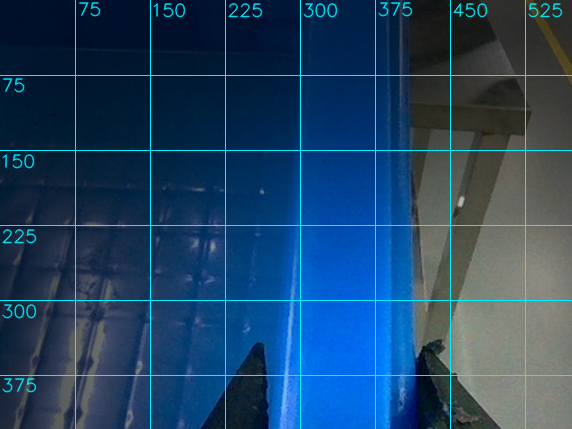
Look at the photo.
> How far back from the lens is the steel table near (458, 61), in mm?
861
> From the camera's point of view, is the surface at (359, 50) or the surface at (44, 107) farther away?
surface at (44, 107)
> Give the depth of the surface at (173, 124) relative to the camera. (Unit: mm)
288
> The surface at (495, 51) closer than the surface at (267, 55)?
No.
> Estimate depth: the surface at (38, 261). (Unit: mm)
259
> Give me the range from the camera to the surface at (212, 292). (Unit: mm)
247
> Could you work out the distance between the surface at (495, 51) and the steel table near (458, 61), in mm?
61
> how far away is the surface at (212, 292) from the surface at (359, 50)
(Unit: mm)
168
